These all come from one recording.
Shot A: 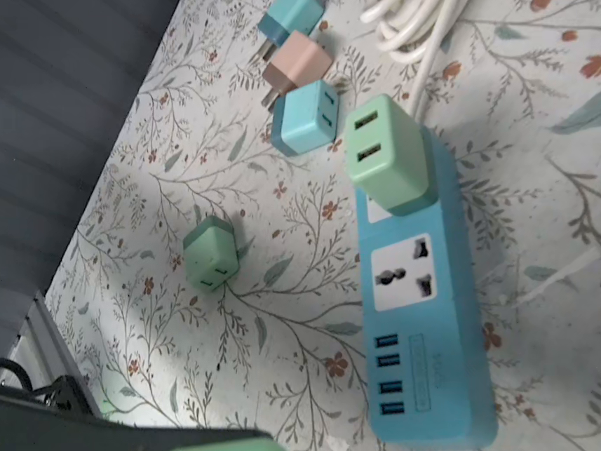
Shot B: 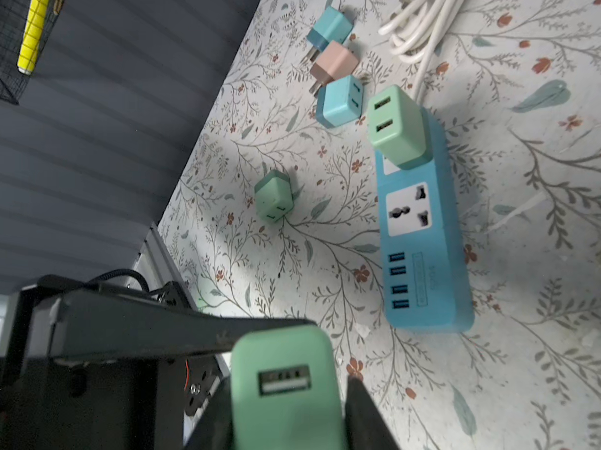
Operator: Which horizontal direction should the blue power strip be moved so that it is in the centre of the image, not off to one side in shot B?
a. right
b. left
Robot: b
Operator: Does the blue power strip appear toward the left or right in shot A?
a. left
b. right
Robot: b
